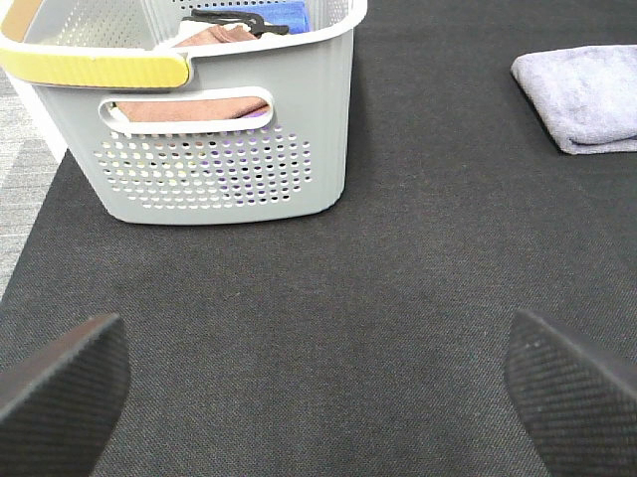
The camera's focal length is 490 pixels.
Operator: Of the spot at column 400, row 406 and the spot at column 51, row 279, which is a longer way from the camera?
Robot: The spot at column 51, row 279
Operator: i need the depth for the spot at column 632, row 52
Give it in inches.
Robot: Approx. 21.0 inches
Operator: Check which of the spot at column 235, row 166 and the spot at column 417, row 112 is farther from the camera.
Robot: The spot at column 417, row 112
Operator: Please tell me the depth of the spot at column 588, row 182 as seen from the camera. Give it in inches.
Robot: Approx. 18.3 inches
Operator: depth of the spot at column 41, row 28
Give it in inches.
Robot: Approx. 14.5 inches
